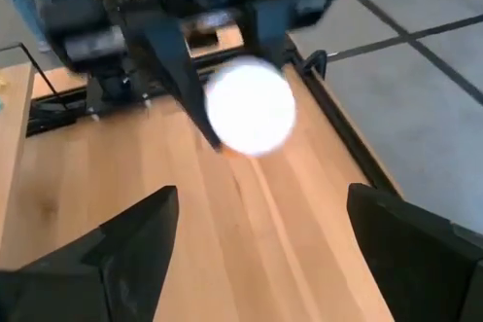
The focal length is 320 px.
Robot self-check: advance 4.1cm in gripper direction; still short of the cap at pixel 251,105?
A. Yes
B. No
A
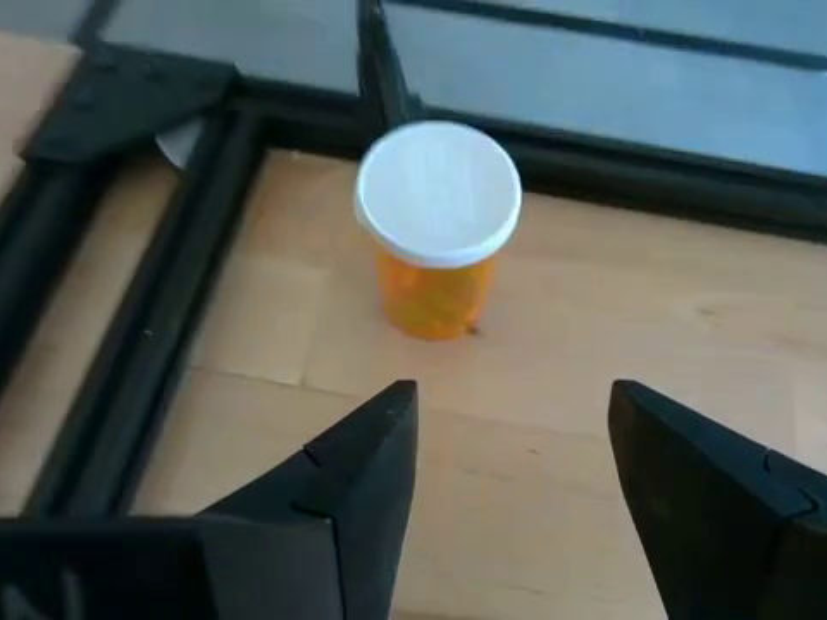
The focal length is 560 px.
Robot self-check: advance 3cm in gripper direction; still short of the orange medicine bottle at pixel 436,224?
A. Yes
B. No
A
